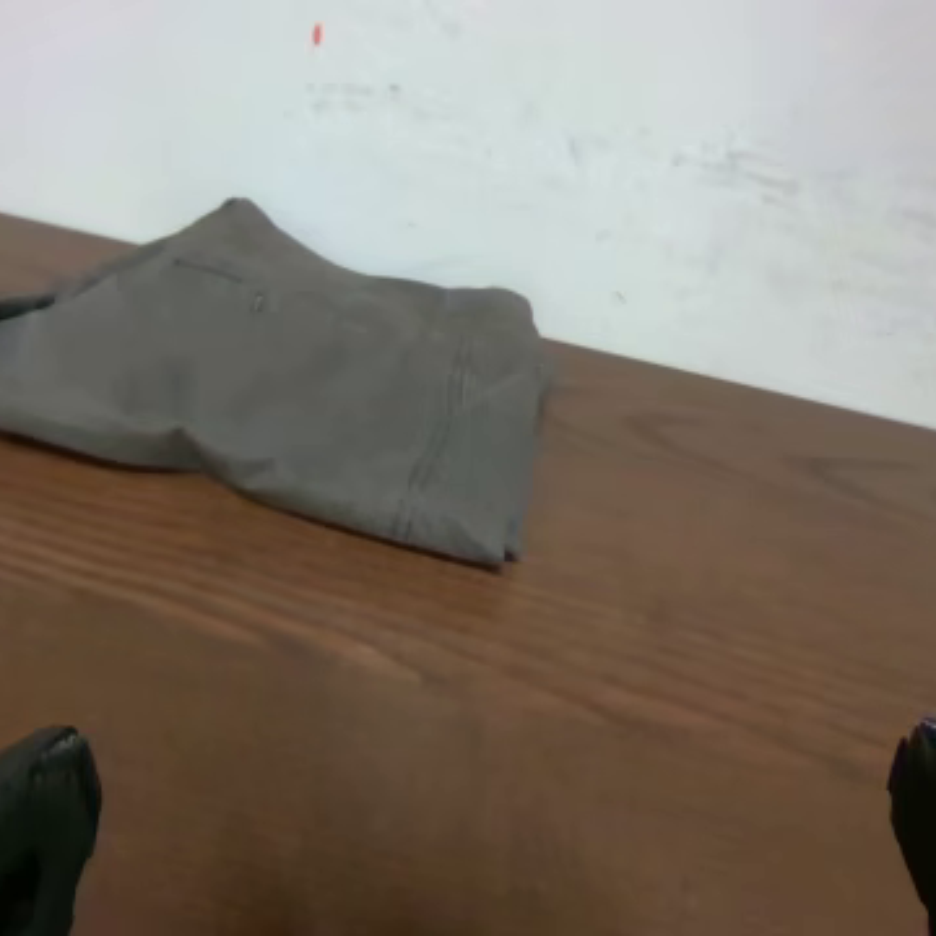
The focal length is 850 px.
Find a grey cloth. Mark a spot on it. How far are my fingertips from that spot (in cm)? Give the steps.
Where the fingertips would meet: at (489, 768), depth ≈ 9.5 cm
Grey cloth: at (263, 367), depth ≈ 43.1 cm
Forward = object depth - fingertip depth = 43.1 - 9.5 = 33.6 cm
Right of the fingertips ≈ -11.8 cm
Down from the fingertips ≈ -8.6 cm
Distance = sqrt(forward^2 + right^2 + down^2) = sqrt(33.6^2 + (-11.8)^2 + (-8.6)^2) = 36.6 cm
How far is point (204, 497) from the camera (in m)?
0.387
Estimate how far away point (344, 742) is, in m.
0.291
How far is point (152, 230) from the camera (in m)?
0.597
